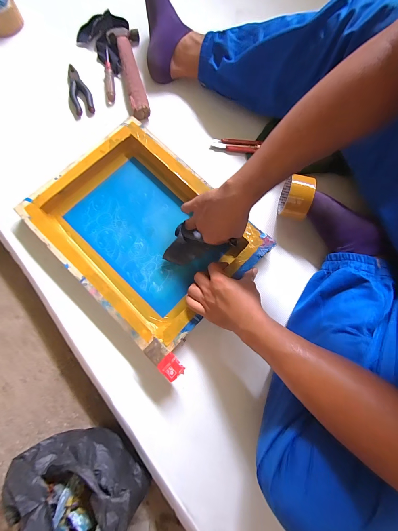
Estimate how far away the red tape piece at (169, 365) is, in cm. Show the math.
Edges: (163, 357), (178, 376)
Physical size ≈ 4.2 cm
Apparent size = √((178 - 163)² + (376 - 357)²) = 24 px
Focal length ≈ 250 px
Depth = focal length · physical size / apparent size = 250 · 4.2 / 24 = 43.8 cm
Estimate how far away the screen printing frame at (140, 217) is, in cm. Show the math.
Edges: (52, 179), (198, 321)
Physical size ≈ 40.9 cm
Apparent size = √((198 - 52)² + (321 - 179)²) = 204 px
Depth = focal length · physical size / apparent size = 250 · 40.9 / 204 = 50.1 cm
